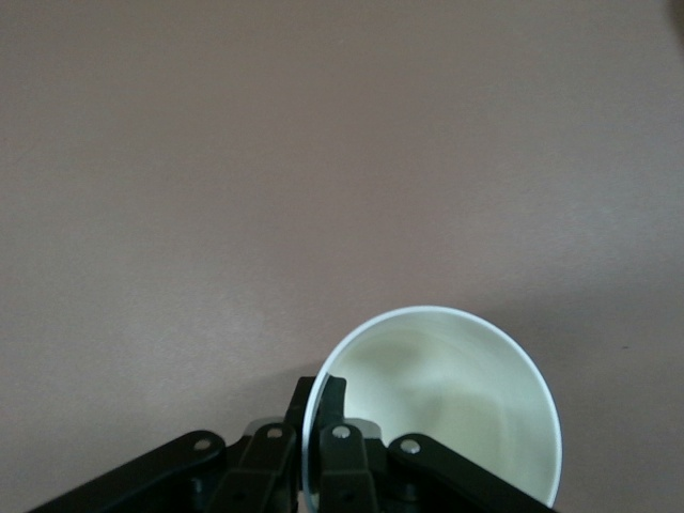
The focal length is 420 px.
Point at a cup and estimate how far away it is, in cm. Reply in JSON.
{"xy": [433, 371], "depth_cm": 19.2}
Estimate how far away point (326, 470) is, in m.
0.10
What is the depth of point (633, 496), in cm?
22.6
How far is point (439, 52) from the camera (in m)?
0.28
